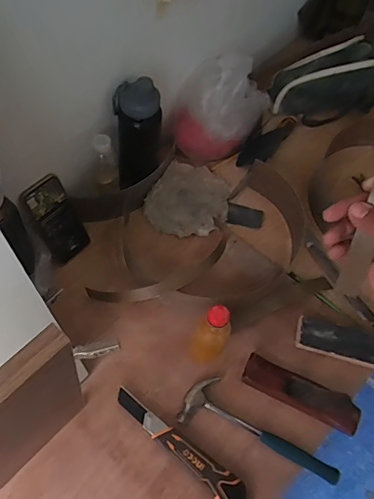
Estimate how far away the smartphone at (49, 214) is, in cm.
82.3
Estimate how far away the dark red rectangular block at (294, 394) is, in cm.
73.1
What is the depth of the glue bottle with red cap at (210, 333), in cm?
69.5
